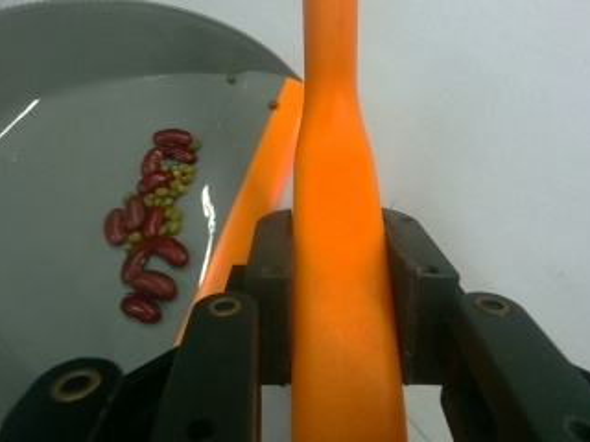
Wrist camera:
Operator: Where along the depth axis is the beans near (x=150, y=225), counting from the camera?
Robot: 6.5 in.
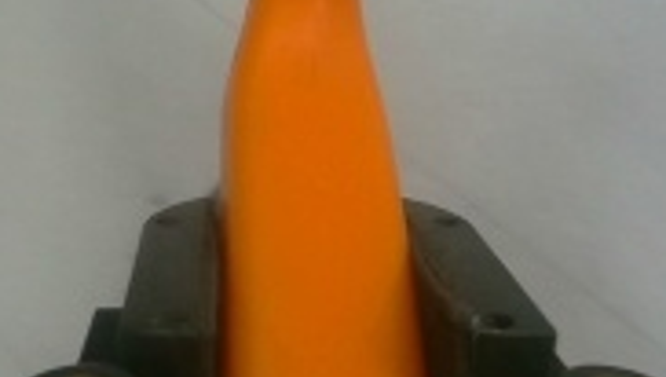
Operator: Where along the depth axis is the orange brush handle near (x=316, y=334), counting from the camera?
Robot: 3.4 in.
